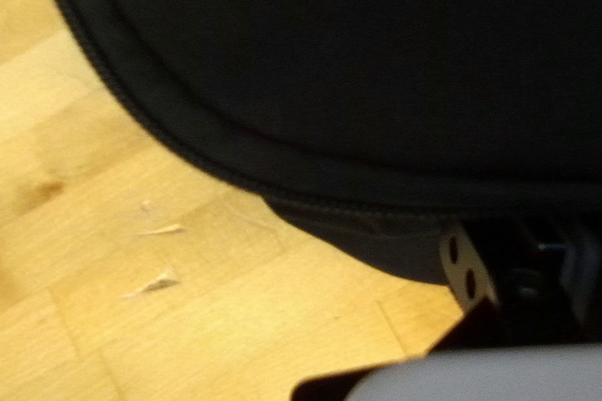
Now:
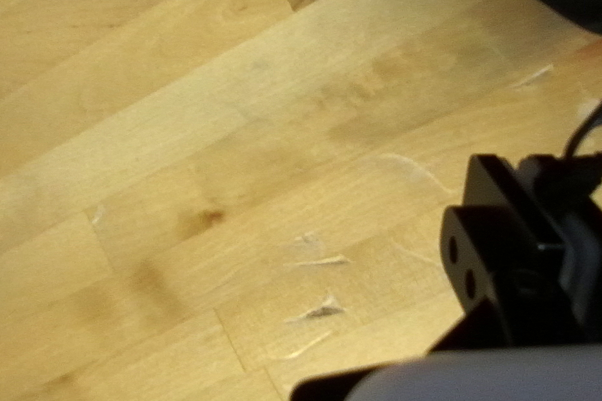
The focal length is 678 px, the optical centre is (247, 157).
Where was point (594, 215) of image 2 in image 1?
on the gripper
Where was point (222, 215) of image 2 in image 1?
[61, 186]
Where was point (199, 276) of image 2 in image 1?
[34, 253]
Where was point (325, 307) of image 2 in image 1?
[162, 280]
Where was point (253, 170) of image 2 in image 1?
[93, 140]
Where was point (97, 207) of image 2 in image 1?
out of view
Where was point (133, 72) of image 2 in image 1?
out of view
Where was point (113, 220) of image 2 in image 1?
out of view
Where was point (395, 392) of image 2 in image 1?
on the gripper
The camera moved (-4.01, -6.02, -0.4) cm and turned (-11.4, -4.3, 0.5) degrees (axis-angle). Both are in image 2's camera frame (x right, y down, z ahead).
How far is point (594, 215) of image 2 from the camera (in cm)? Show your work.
In image 1: it moves with the camera, so can't triangulate
Depth ≈ 12.8 cm
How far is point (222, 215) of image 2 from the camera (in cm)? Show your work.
In image 1: (61, 186)
Lens distortion: small
Without the rotation = (61, 186) rotated by (11.4, 4.3, -0.5) degrees = (113, 52)
Disparity in y = 52 − 215 = -163 px
Pixels from centre = 52 − 157 = -105 px
Depth = (focal length × move down − pixels from centre × move ahead) / disparity = (678 × (-6.02) − (-105) × (-0.4)) / (-163) = (-4081.56 − 42) / (-163) = -4123.56 / (-163) = 25.3 cm
